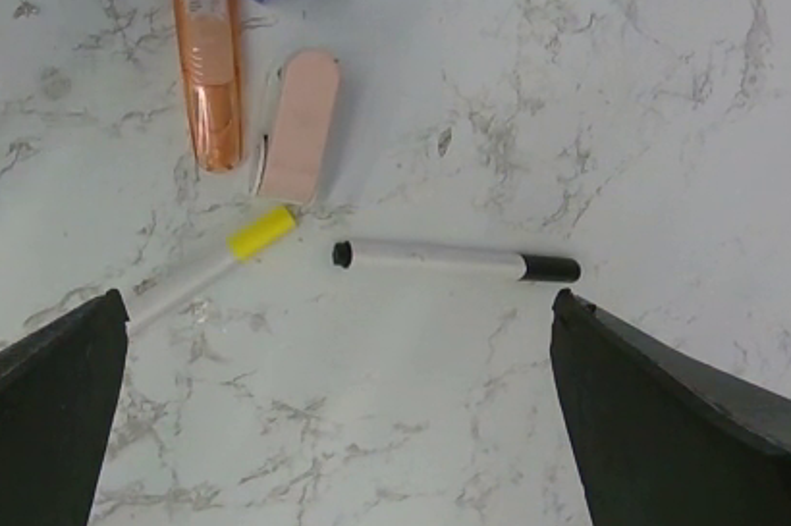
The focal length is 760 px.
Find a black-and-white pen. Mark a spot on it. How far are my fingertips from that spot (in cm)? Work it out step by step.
Where the fingertips would meet: pixel (336, 317), depth ≈ 14.9 cm
Black-and-white pen: pixel (363, 253), depth ≈ 34.5 cm
Forward = object depth - fingertip depth = 34.5 - 14.9 = 19.6 cm
Right of the fingertips ≈ 1.0 cm
Down from the fingertips ≈ -0.2 cm
Distance = sqrt(forward^2 + right^2 + down^2) = sqrt(19.6^2 + 1.0^2 + (-0.2)^2) = 19.6 cm
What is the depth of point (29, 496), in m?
0.10
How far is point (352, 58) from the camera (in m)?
0.34
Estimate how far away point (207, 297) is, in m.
0.33
